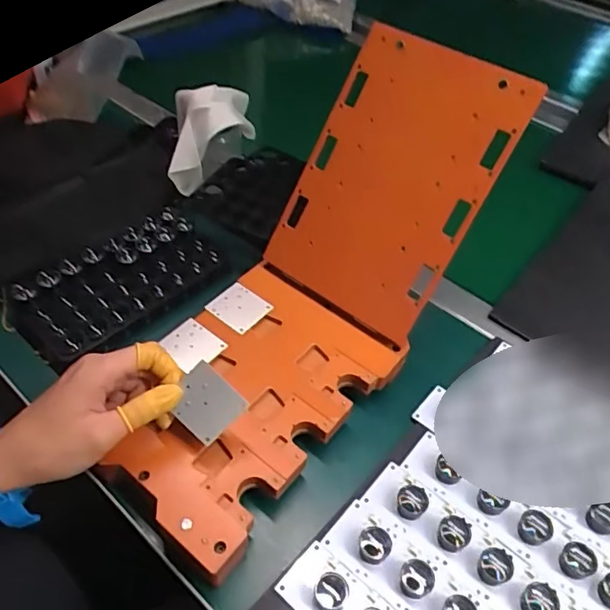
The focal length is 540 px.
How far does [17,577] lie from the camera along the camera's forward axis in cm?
56.7

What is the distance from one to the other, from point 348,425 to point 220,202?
0.892 feet

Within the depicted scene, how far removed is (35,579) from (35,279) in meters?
0.325

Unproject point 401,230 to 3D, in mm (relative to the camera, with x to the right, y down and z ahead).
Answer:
(83, -64, 458)

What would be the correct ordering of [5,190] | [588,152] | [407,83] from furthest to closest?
[588,152] > [5,190] > [407,83]

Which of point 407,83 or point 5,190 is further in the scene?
point 5,190

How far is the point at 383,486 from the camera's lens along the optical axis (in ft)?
1.379

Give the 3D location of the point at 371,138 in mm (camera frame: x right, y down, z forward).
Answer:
(60, -150, 482)

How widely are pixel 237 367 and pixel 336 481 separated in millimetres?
124

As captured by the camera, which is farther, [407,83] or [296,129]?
[296,129]

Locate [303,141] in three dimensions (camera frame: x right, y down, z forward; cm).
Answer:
(-0.5, -38.0, 124.3)

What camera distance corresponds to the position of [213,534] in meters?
0.363

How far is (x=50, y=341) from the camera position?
470mm

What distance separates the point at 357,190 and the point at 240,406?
0.224 metres

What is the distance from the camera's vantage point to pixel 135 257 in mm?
533

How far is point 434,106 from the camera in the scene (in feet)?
1.463

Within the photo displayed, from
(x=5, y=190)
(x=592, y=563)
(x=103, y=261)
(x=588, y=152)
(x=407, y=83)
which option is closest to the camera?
(x=592, y=563)

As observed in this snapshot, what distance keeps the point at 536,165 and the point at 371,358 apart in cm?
47.6

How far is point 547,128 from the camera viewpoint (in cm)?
78.9

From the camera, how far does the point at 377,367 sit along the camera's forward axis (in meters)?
0.465

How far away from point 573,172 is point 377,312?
46.6cm

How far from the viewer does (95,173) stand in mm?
606

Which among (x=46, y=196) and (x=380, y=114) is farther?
(x=46, y=196)
